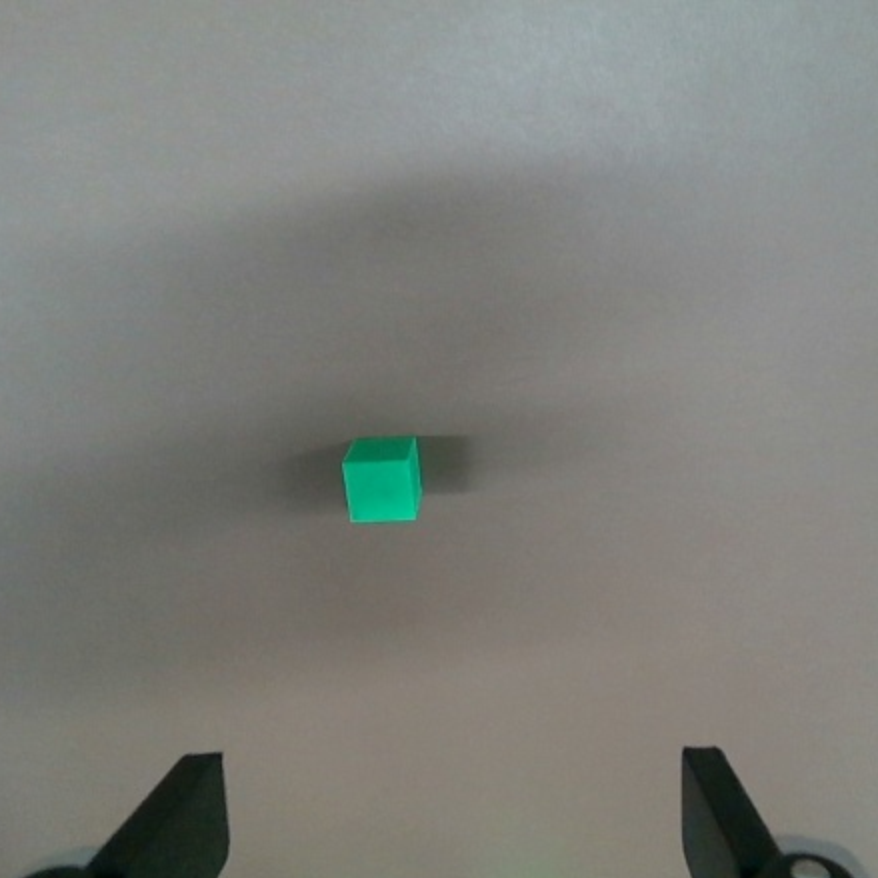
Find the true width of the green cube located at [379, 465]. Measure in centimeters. around 3.9 cm
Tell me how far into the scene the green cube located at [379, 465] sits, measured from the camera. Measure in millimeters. around 396 mm
